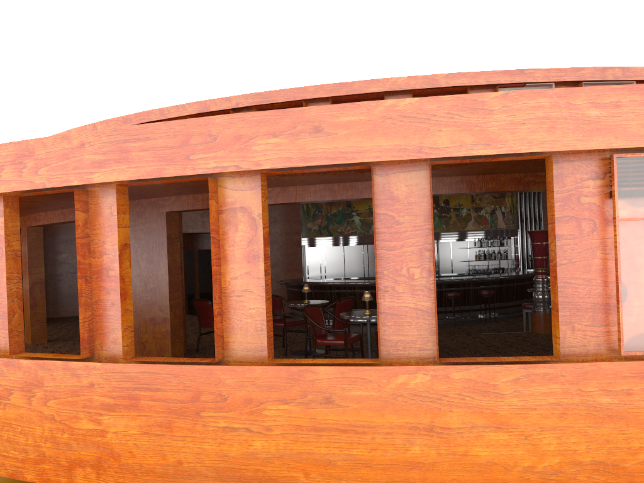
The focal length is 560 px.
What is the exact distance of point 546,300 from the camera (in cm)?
876

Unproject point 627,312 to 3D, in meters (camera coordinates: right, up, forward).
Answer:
(2.15, -0.44, 3.93)

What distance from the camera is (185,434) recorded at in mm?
4327

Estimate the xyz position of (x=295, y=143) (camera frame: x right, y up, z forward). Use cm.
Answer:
(-19, 78, 409)

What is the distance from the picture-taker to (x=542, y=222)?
620 inches

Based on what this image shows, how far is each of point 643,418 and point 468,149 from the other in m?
2.20

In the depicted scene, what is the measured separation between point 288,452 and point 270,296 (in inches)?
45.9

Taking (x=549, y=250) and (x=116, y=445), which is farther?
(x=116, y=445)

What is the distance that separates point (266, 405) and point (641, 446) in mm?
2631

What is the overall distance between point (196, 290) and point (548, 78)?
12.0m

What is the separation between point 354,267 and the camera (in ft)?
53.5

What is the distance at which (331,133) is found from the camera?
13.3 feet

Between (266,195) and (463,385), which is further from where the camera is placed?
(266,195)

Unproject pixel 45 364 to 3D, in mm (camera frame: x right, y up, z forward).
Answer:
(-2357, -982, 4756)

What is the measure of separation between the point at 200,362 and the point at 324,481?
1.34 m

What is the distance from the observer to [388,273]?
4193 millimetres

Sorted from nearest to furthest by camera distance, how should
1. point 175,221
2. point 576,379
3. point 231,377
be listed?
point 576,379 → point 231,377 → point 175,221

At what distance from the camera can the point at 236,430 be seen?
4206 millimetres

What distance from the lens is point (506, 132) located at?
12.7 ft

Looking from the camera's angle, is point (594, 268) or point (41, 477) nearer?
point (594, 268)

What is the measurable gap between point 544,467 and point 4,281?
4.90 metres

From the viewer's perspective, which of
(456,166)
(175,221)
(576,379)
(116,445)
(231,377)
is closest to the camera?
(576,379)

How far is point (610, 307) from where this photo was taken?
13.2 feet
